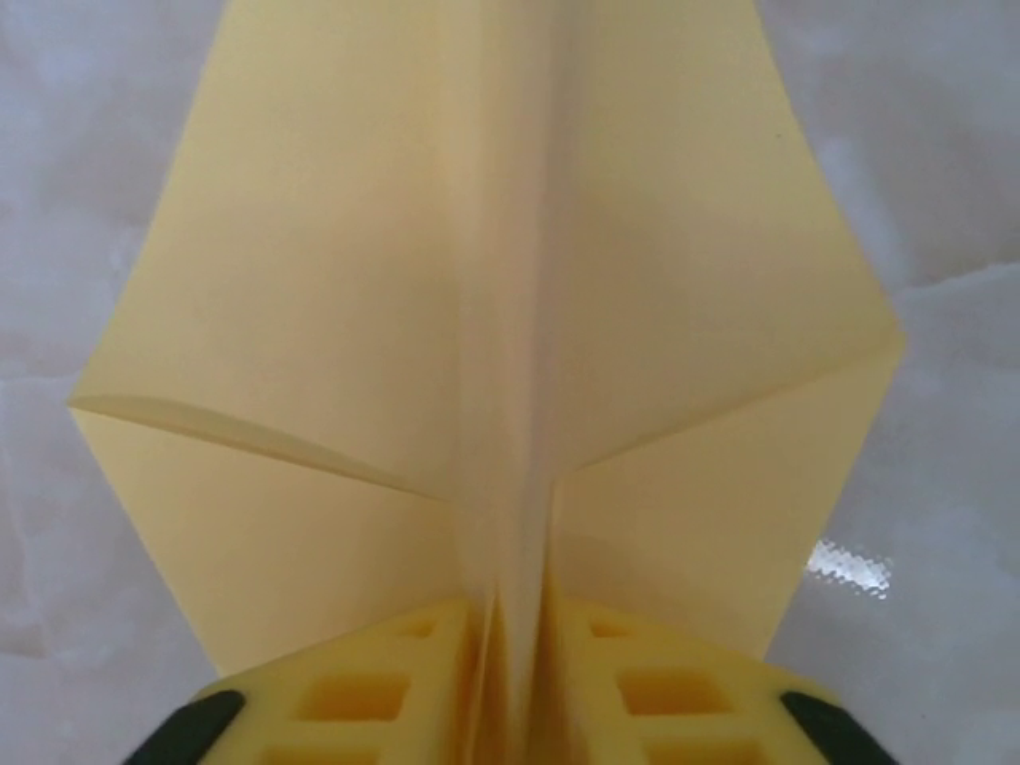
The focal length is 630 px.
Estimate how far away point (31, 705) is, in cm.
9.4
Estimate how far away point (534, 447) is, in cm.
9.3
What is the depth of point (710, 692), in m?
0.07
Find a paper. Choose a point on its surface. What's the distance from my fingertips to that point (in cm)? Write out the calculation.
Where the fingertips would meet: at (514, 626), depth ~ 9.3 cm
Paper: at (490, 262), depth ~ 9.5 cm
Forward = object depth - fingertip depth = 9.5 - 9.3 = 0.2 cm
Right of the fingertips ~ -0.4 cm
Down from the fingertips ~ -5.5 cm
Distance = sqrt(forward**2 + right**2 + down**2) = sqrt(0.2**2 + (-0.4)**2 + (-5.5)**2) = 5.5 cm
